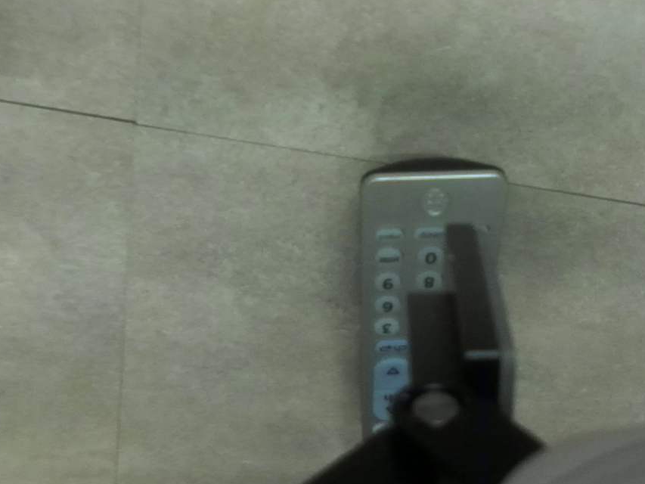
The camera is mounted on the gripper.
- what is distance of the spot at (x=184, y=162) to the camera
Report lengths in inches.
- It's roughly 11.3 in from the lens.
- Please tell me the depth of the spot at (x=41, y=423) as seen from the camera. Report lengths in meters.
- Around 0.381 m.
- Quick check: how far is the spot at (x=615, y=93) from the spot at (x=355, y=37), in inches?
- Approximately 3.6 in.
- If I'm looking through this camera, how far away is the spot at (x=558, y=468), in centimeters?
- Maybe 7.7 cm.
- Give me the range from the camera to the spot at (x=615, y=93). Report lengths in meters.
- It's roughly 0.267 m from the lens.
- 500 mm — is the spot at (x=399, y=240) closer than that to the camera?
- yes
